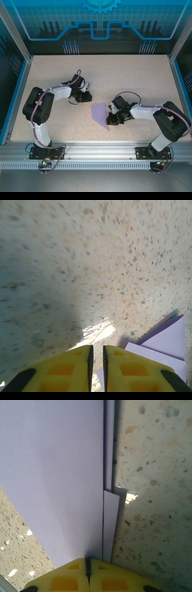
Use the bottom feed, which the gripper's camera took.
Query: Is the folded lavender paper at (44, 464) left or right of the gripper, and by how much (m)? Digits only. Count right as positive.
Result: -0.023
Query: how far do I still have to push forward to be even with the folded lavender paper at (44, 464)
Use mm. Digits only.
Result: 17
